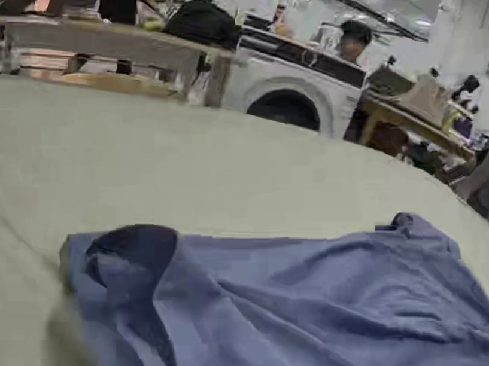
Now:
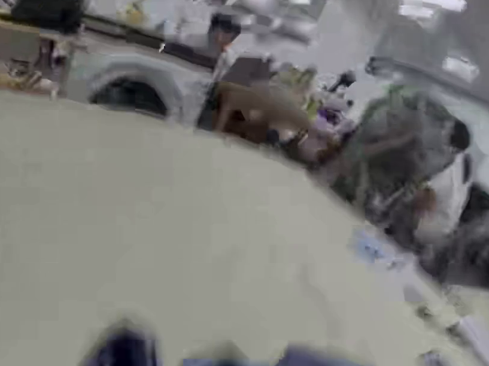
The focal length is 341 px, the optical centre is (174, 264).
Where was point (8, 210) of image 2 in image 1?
[270, 230]
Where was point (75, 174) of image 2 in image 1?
[295, 198]
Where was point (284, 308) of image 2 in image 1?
hidden
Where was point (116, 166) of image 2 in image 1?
[316, 189]
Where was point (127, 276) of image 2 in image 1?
hidden
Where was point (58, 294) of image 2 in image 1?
hidden
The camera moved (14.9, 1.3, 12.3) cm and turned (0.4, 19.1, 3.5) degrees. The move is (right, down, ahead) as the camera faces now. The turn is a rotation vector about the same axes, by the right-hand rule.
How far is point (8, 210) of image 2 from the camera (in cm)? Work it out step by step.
Same point in image 1: (270, 230)
Lens distortion: too large to triangulate
Estimated depth ~ 33.0 cm
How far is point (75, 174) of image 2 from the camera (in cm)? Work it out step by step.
Same point in image 1: (295, 198)
Lens distortion: too large to triangulate
Estimated depth ~ 46.6 cm
